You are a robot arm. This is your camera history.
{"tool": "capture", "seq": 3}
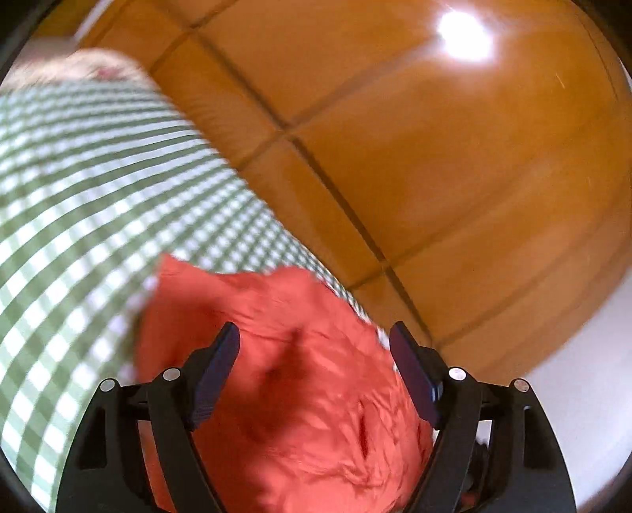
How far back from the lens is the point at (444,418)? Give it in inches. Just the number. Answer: 2.3
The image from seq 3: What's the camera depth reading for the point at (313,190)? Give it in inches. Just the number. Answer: 19.9
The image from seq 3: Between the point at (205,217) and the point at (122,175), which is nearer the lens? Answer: point at (122,175)
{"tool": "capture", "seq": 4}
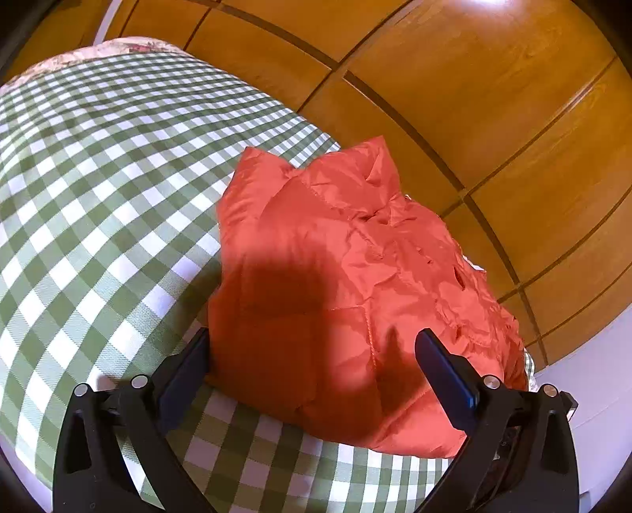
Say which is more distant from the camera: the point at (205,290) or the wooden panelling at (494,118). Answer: wooden panelling at (494,118)
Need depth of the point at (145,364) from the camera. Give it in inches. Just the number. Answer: 3.3
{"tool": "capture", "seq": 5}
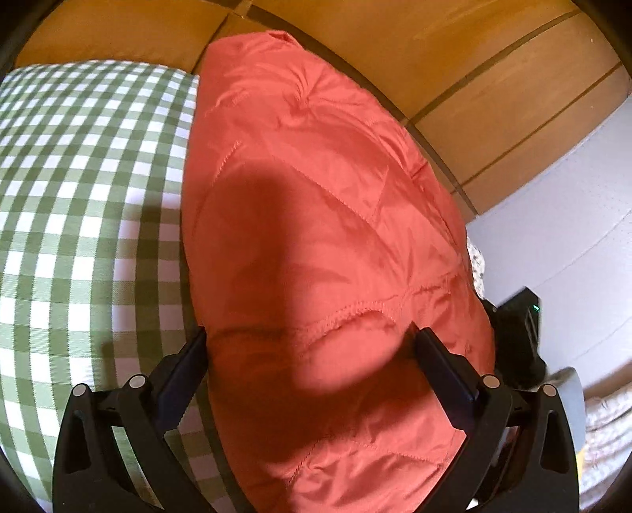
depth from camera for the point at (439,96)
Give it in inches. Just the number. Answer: 13.6
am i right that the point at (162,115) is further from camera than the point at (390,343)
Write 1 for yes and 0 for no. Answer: 1
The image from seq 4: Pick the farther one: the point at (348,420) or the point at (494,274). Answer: point at (494,274)
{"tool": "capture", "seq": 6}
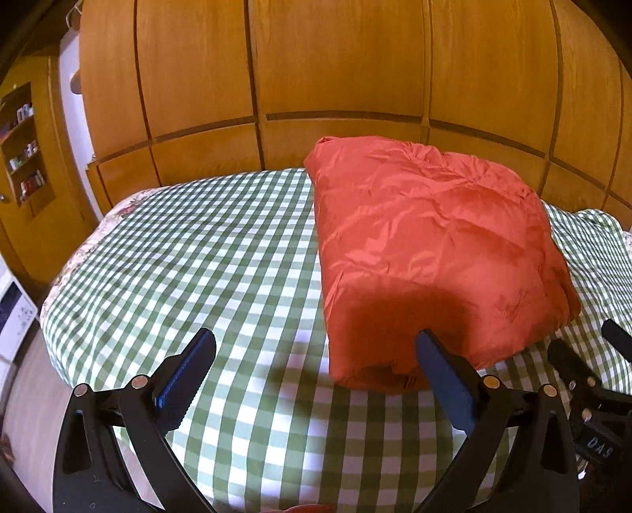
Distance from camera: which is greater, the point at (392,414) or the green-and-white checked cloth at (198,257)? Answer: green-and-white checked cloth at (198,257)
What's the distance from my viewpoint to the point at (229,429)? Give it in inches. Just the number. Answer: 5.6
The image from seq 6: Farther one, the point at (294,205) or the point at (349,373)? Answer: point at (294,205)
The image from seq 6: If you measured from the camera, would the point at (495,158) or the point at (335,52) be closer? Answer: point at (335,52)
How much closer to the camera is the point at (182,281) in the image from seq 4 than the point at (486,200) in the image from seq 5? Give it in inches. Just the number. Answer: 25.3
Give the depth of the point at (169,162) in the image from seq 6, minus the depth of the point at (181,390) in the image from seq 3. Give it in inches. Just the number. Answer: 21.3
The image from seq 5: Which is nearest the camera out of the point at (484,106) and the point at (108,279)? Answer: point at (108,279)
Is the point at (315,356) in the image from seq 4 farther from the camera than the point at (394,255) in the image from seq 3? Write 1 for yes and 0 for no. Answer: 0
